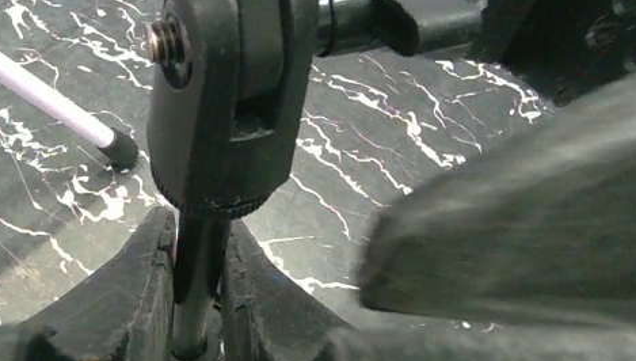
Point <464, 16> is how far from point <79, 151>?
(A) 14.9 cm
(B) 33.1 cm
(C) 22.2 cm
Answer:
B
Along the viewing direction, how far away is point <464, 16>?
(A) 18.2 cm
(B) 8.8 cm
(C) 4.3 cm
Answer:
B
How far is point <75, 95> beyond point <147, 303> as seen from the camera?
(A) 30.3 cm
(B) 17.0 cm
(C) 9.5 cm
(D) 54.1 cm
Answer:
A
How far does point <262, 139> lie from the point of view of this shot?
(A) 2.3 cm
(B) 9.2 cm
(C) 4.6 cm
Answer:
B
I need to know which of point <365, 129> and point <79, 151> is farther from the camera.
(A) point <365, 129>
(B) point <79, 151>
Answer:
A
